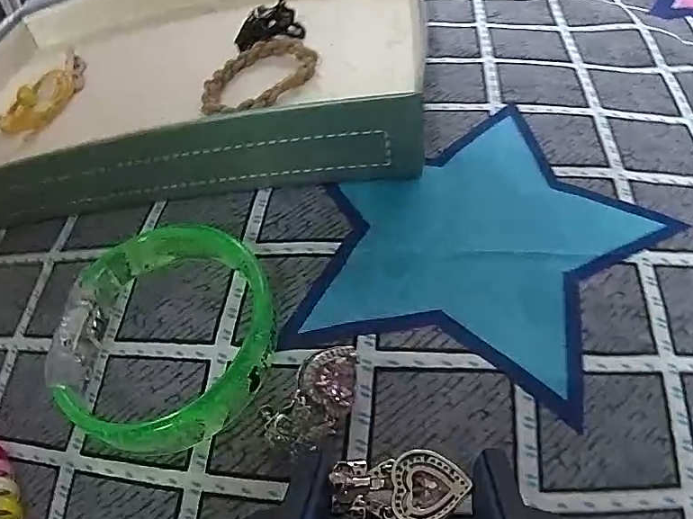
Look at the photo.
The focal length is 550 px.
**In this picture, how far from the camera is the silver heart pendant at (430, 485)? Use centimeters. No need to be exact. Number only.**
13

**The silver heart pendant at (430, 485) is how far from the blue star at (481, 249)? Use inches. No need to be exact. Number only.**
3

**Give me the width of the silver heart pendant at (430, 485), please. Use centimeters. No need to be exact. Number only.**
2

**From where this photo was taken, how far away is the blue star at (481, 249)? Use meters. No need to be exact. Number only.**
0.17

